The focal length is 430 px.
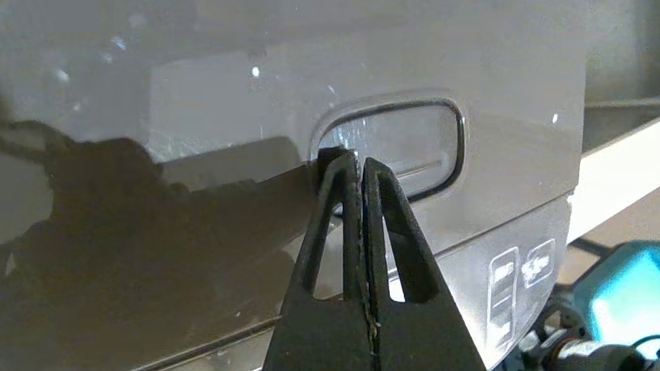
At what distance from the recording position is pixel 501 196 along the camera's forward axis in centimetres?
19.4

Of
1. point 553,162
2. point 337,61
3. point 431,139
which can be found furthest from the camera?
point 553,162

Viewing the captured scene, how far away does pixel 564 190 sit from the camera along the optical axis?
0.220 m

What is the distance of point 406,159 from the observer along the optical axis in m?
0.160

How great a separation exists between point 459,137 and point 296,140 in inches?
2.91

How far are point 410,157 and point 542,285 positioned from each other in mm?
117

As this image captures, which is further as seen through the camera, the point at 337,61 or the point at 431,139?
the point at 431,139

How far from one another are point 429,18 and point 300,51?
54 millimetres

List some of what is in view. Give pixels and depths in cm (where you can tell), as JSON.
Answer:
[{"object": "oblong latch button", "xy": [400, 145], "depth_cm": 15.7}, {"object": "lid", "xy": [257, 46]}]

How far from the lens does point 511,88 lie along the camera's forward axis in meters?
0.185

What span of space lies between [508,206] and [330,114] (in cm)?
10.4

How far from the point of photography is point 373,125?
0.488 feet

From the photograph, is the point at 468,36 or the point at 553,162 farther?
the point at 553,162

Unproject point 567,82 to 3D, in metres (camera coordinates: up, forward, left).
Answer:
(0.048, 0.204, -0.110)

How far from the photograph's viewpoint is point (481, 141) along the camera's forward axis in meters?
0.180

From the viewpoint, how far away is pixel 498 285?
201 millimetres

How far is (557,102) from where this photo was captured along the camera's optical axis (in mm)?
204

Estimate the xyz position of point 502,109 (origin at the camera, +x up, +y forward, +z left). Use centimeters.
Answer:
(3.2, 18.4, -7.2)
